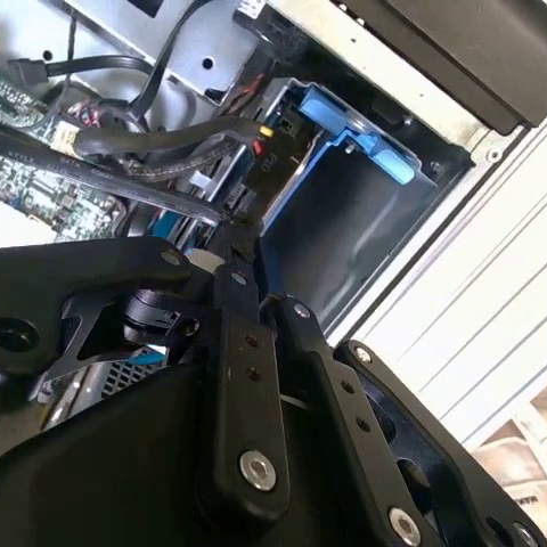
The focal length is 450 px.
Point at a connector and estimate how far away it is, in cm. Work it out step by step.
Position in the image: (27, 73)
Opposite edges: (11, 75), (46, 68)
Apparent size = √((46 - 11)² + (75 - 68)²) = 36 px
True size ≈ 1.9 cm
Depth = focal length × true size / apparent size = 450 × 1.9 / 36 = 23.8 cm
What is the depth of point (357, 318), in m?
0.176
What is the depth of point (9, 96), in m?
0.277
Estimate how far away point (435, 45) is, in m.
0.135
